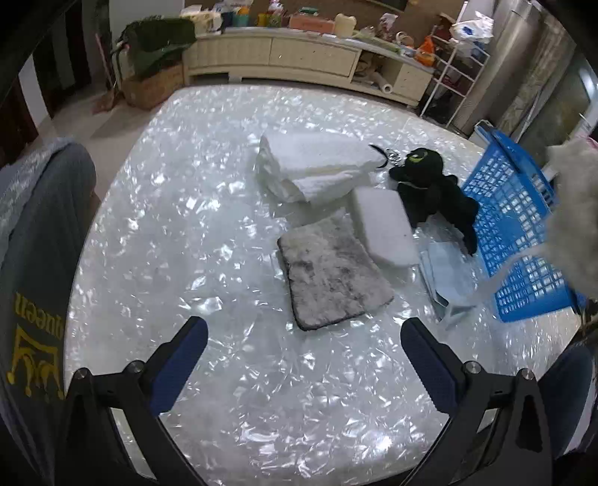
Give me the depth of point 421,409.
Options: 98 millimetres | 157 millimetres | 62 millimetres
157 millimetres

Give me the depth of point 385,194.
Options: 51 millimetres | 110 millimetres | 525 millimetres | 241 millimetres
241 millimetres

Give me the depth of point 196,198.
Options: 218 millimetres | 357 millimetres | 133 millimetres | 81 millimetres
218 millimetres

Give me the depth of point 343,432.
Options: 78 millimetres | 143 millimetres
143 millimetres

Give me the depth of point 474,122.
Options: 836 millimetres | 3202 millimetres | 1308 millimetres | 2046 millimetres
1308 millimetres

